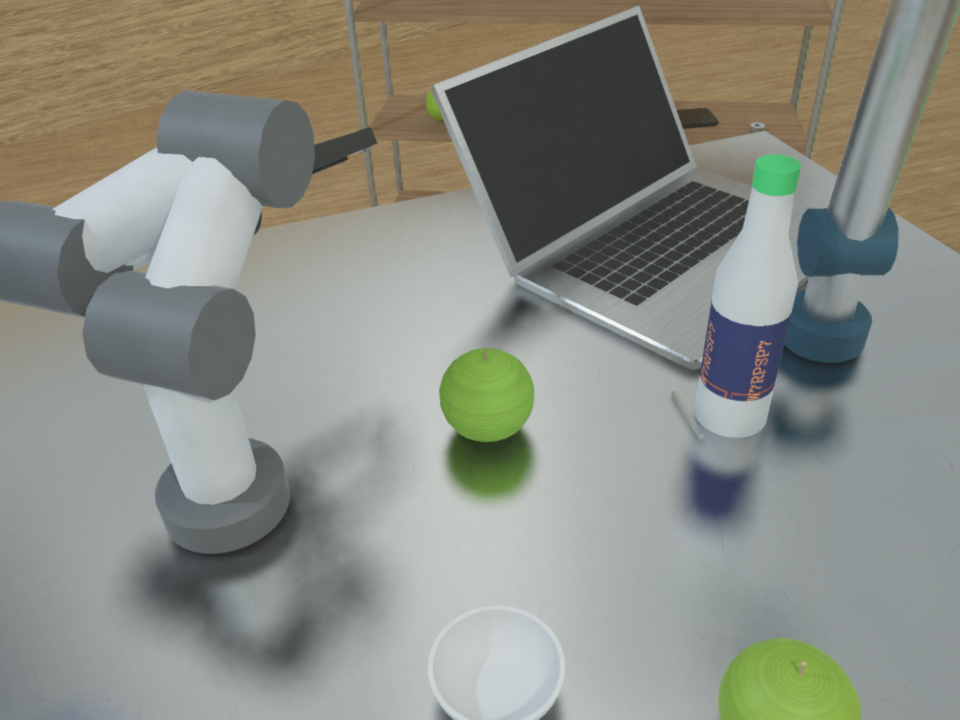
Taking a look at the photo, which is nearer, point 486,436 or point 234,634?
point 234,634

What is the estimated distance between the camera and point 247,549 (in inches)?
24.81

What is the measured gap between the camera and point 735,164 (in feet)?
3.620

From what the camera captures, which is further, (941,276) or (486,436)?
(941,276)

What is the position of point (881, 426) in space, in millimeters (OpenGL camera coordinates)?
(336, -56, -708)

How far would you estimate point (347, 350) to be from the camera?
81.9cm

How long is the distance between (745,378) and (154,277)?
17.31 inches

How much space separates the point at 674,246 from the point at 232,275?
0.526 metres

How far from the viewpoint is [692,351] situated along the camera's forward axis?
77.8 cm

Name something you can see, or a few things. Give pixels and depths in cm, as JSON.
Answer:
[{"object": "laptop", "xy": [599, 184], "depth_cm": 97.2}]

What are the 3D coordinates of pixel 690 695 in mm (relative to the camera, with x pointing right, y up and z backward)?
(131, -208, -526)

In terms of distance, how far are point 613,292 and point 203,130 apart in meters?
0.443

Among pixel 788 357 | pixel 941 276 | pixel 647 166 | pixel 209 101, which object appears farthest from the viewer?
pixel 647 166

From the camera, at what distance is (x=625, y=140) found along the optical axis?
3.282ft

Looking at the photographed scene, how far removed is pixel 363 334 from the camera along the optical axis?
33.02 inches

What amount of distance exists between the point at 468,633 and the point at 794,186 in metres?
0.373

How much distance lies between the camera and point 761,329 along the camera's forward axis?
635 mm

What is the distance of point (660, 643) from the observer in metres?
0.555
